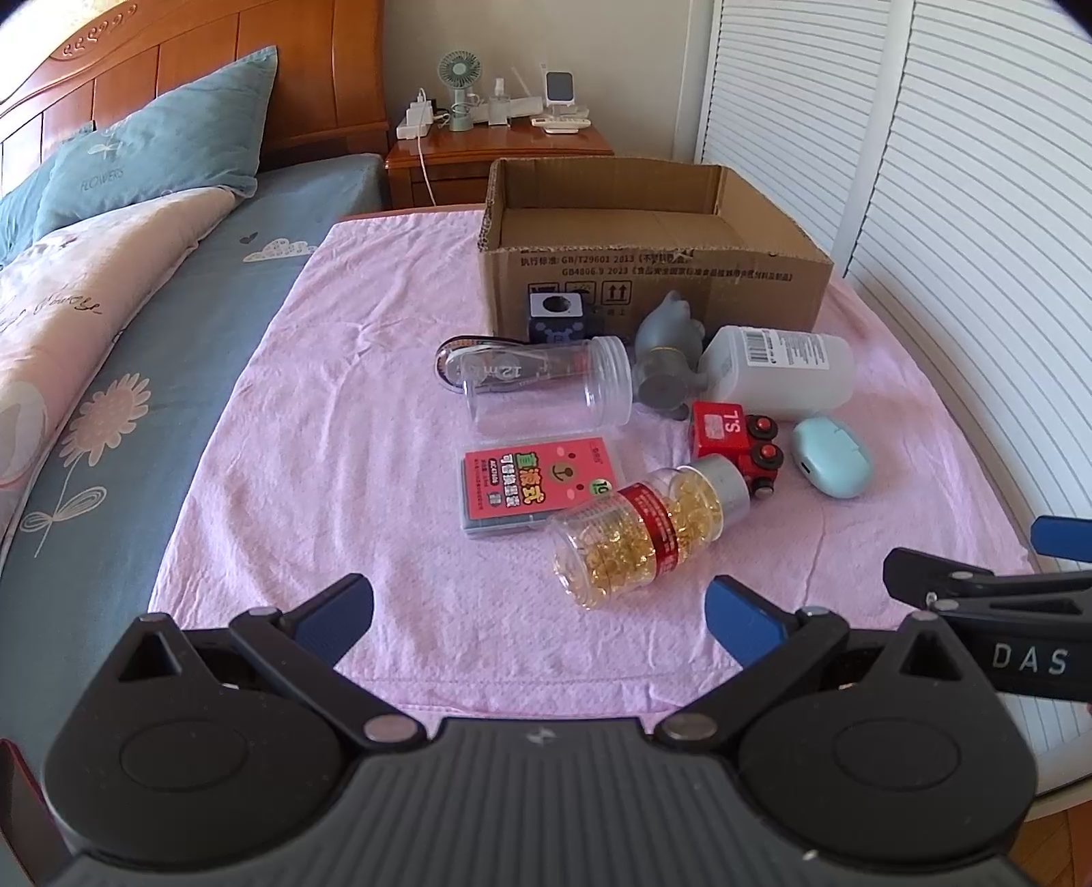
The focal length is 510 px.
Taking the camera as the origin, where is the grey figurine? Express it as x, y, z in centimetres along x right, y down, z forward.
7.4, -4.4, 28.0
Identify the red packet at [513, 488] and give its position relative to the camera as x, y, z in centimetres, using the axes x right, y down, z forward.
-1.3, 1.5, 25.9
